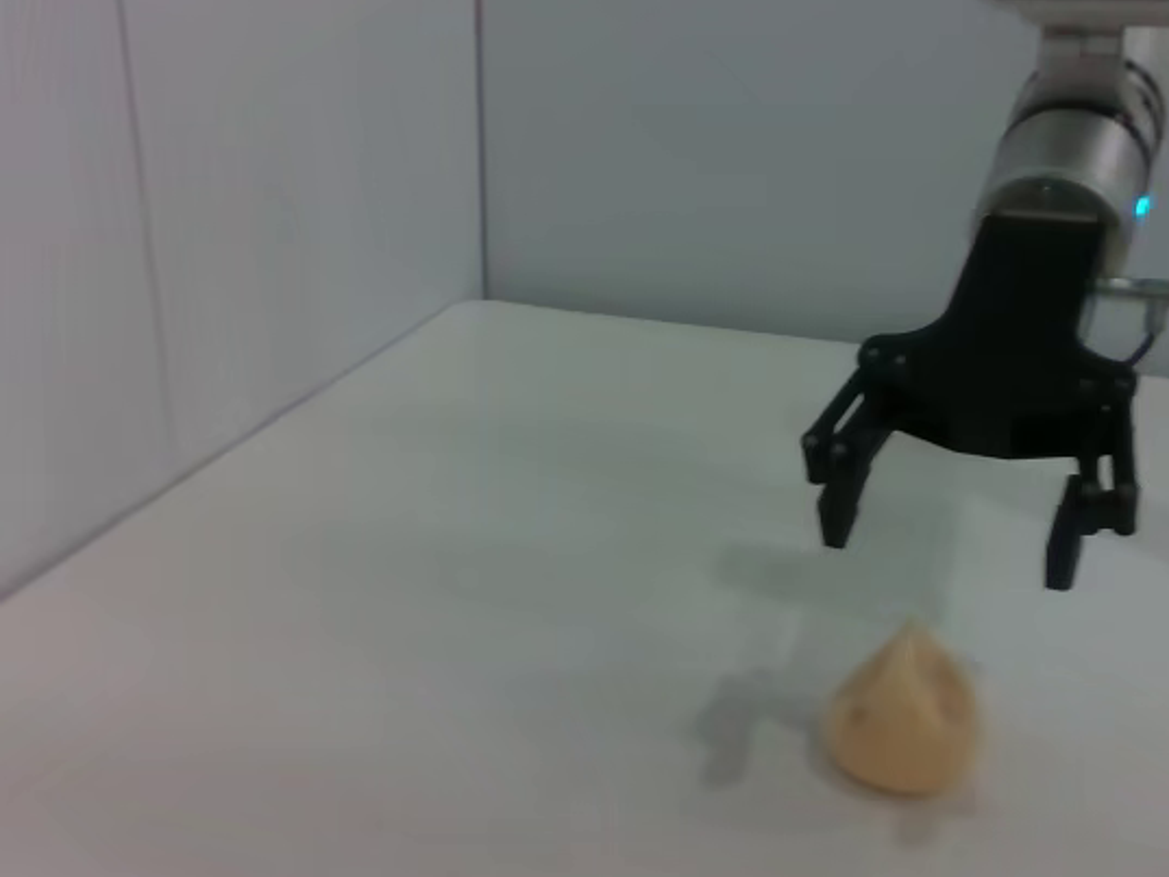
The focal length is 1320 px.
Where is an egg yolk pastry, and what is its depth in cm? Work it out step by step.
Location: (902, 714)
Endpoints: (854, 780), (965, 670)
Size in pixels = √((965 - 854)² + (780 - 670)²) = 156 px
Real size ≈ 5.6 cm
Distance = focal length · real size / size in pixels = 1320 · 5.6 / 156 = 47.4 cm
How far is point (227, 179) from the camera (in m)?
0.67
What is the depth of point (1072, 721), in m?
0.52
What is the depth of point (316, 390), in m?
0.79
